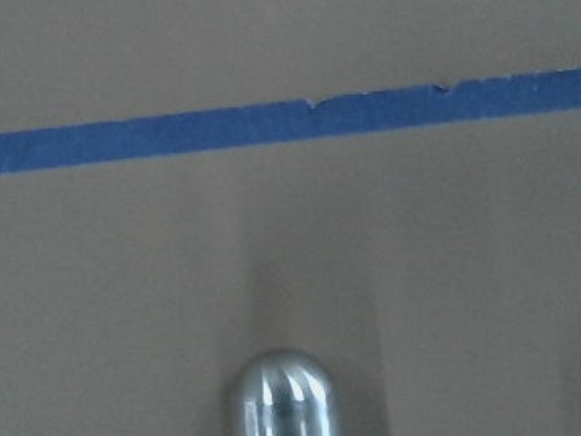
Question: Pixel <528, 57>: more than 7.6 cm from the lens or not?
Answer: Yes

